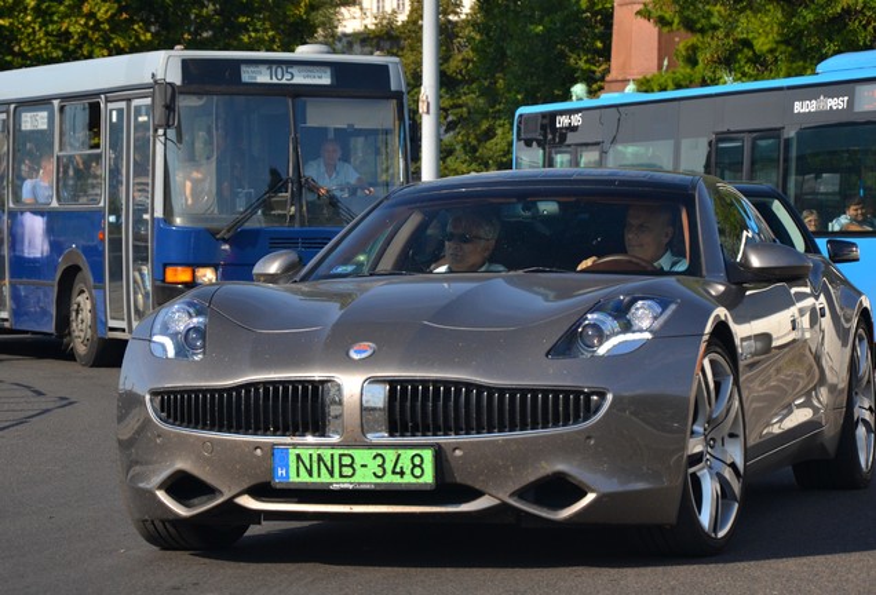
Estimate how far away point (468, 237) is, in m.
7.801
